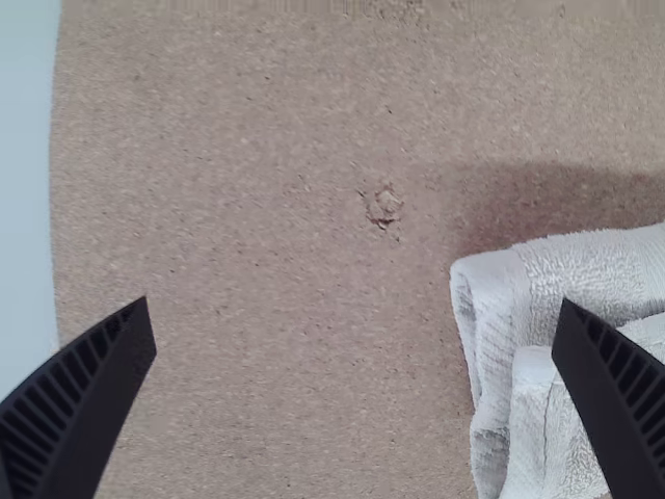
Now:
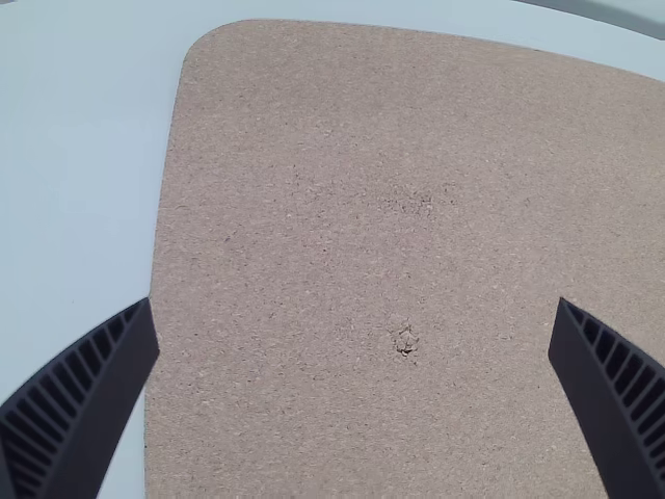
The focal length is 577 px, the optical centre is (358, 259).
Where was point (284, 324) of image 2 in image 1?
[212, 190]
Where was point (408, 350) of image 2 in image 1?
[389, 220]
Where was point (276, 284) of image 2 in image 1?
[201, 133]
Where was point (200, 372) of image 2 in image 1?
[112, 264]
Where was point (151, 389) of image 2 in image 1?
[57, 292]
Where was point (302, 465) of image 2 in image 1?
[246, 380]
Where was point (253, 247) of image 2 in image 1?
[169, 86]
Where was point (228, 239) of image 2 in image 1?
[137, 77]
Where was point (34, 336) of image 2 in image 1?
out of view
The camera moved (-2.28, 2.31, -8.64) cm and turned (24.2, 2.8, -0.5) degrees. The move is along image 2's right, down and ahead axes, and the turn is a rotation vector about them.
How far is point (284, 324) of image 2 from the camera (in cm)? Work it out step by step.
Match in image 1: (212, 190)
Lens distortion: small
With the camera's turn undone = (212, 190) rotated by (-24.2, -2.8, 0.5) degrees = (174, 439)
Parallax in y = 439 - 324 = 115 px
Pixels from centre = 439 - 259 = 180 px
Depth = (focal length * move down - pixels from centre * move ahead) / parallax = (577 * 2.31 - 180 * (-8.64)) / 115 = (1332.87 - (-1555.2)) / 115 = 2888.07 / 115 = 25.1 cm
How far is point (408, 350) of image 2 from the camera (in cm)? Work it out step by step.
Match in image 1: (389, 220)
Lens distortion: small
With the camera's turn undone = (389, 220) rotated by (-24.2, -2.8, 0.5) degrees = (361, 473)
Parallax in y = 473 - 350 = 123 px
Pixels from centre = 473 - 259 = 214 px
Depth = (focal length * move down - pixels from centre * move ahead) / parallax = (577 * 2.31 - 214 * (-8.64)) / 123 = (1332.87 - (-1848.96)) / 123 = 3181.83 / 123 = 25.9 cm
